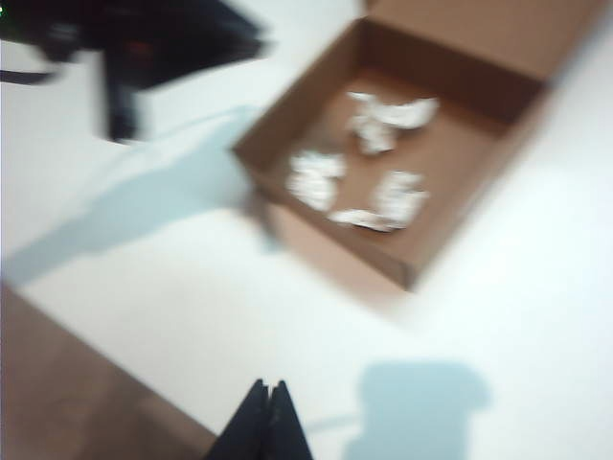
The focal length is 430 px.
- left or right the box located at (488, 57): right
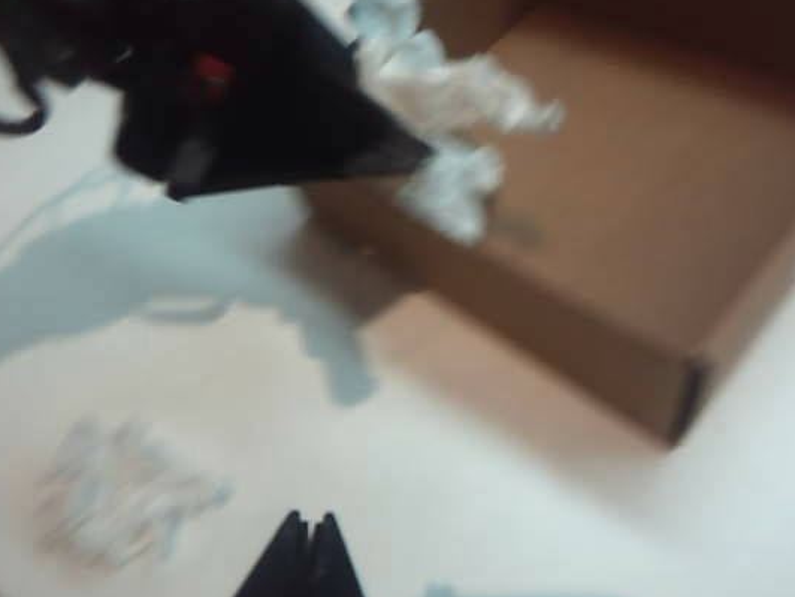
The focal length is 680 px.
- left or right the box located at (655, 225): right
